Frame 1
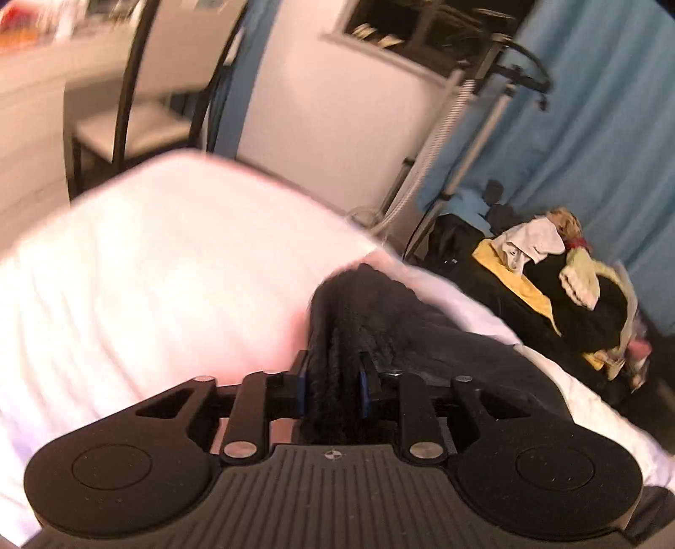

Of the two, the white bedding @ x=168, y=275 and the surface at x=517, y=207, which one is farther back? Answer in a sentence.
Checking the white bedding @ x=168, y=275 against the surface at x=517, y=207, the farther from the camera turns out to be the surface at x=517, y=207.
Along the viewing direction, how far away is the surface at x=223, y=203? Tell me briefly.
The surface at x=223, y=203 sits 34.0 centimetres from the camera.
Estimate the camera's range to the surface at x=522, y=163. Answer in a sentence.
In camera coordinates, the surface at x=522, y=163 has a depth of 101.3 centimetres.
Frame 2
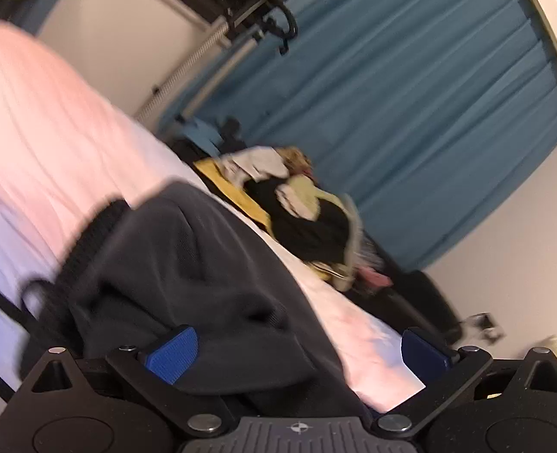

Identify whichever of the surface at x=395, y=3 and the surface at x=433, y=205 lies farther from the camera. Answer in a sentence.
As for the surface at x=395, y=3 and the surface at x=433, y=205, the farther away is the surface at x=433, y=205.
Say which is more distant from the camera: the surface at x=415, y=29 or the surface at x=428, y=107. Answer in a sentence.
Between the surface at x=415, y=29 and the surface at x=428, y=107, the greater distance from the camera belongs to the surface at x=428, y=107.
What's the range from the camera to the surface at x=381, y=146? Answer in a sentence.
In camera coordinates, the surface at x=381, y=146 has a depth of 156.3 centimetres.
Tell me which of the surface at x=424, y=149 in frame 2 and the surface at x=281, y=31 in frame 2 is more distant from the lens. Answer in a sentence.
Of the surface at x=424, y=149 in frame 2 and the surface at x=281, y=31 in frame 2, the more distant from the viewpoint is the surface at x=424, y=149 in frame 2.
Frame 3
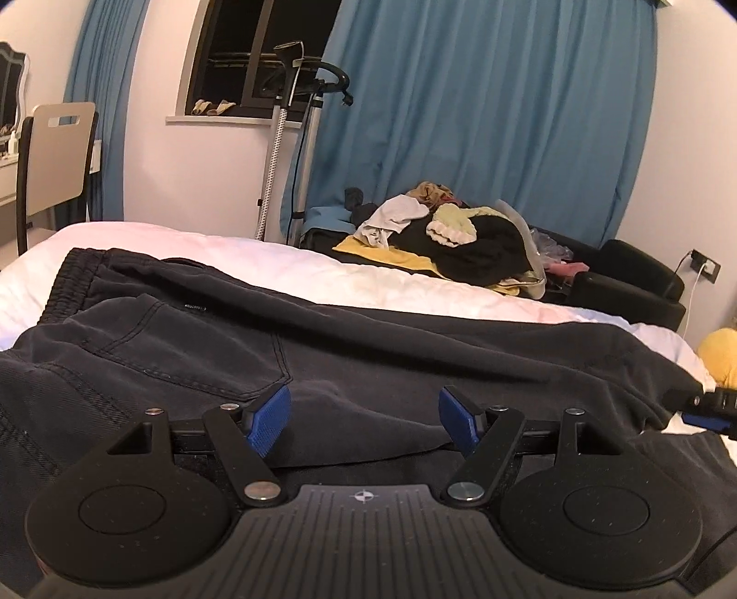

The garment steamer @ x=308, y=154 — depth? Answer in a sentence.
The garment steamer @ x=308, y=154 lies at roughly 108.4 centimetres from the camera.
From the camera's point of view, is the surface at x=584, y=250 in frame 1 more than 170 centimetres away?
No.
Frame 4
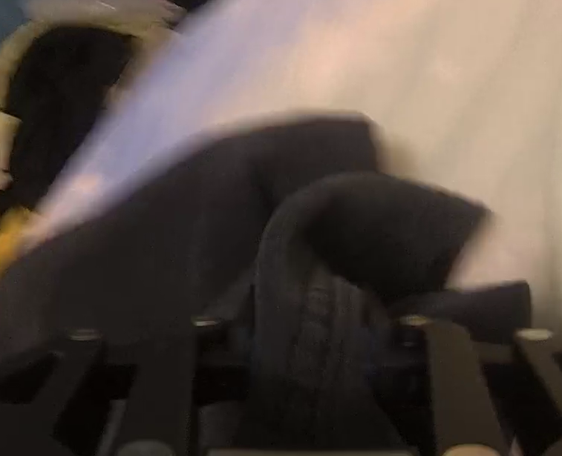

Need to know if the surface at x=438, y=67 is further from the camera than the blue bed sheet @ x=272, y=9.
No.
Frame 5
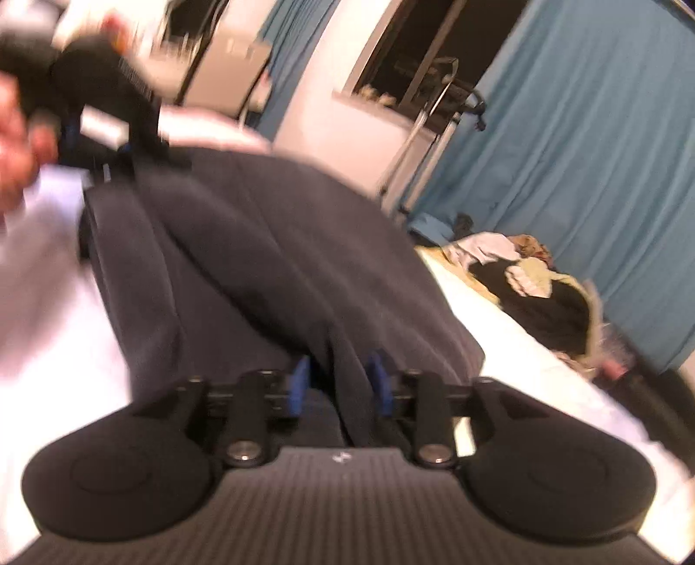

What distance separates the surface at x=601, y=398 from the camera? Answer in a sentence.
The camera is separated from the surface at x=601, y=398 by 36.7 centimetres.
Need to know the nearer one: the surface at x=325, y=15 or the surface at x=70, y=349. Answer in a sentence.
Between the surface at x=325, y=15 and the surface at x=70, y=349, the one closer to the camera is the surface at x=70, y=349.
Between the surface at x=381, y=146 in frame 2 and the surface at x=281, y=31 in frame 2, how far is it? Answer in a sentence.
Between the surface at x=281, y=31 in frame 2 and the surface at x=381, y=146 in frame 2, the distance is 83.0 centimetres.
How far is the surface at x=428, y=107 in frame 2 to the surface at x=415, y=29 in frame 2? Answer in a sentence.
The 3D distance between the surface at x=428, y=107 in frame 2 and the surface at x=415, y=29 in frame 2 comes to 41.1 centimetres.
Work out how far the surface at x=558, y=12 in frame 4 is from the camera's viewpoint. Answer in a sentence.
Seen from the camera, the surface at x=558, y=12 in frame 4 lies at a depth of 22.5 centimetres.
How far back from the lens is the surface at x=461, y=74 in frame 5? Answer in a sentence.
Seen from the camera, the surface at x=461, y=74 in frame 5 lies at a depth of 131.6 centimetres.
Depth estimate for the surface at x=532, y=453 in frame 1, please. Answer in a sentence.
The surface at x=532, y=453 in frame 1 sits 5.2 centimetres from the camera.
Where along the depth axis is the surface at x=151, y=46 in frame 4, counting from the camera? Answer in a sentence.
Relative to the camera, the surface at x=151, y=46 in frame 4 sits at a depth of 95.9 centimetres.
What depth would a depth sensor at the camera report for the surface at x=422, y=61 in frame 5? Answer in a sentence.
Looking through the camera, the surface at x=422, y=61 in frame 5 is about 140.4 centimetres away.
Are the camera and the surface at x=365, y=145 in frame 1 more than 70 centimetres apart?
Yes.
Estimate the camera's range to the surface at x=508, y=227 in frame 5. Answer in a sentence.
From where the picture was taken, the surface at x=508, y=227 in frame 5 is about 130.7 centimetres away.
